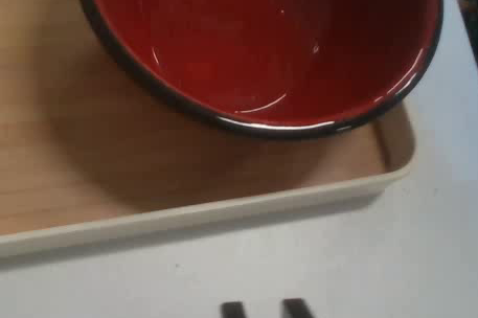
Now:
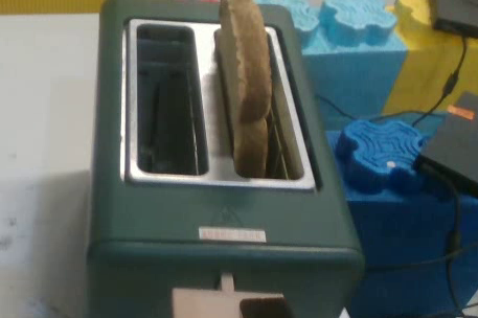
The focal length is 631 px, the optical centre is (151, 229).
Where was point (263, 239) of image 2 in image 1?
out of view
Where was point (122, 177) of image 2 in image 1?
out of view
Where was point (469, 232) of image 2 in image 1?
out of view
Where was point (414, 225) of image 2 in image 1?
out of view
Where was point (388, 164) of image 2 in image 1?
out of view
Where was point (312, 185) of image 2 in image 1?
out of view
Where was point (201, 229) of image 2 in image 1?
out of view
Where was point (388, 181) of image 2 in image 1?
out of view
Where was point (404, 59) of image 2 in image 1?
out of view
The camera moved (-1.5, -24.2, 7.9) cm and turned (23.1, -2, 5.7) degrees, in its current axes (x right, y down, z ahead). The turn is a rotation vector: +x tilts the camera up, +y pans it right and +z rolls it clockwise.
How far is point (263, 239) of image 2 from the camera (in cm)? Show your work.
Match in image 1: out of view, so can't triangulate
Depth by eye ≈ 28.4 cm
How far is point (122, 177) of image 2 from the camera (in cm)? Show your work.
Match in image 1: out of view, so can't triangulate
Depth by eye ≈ 30.4 cm
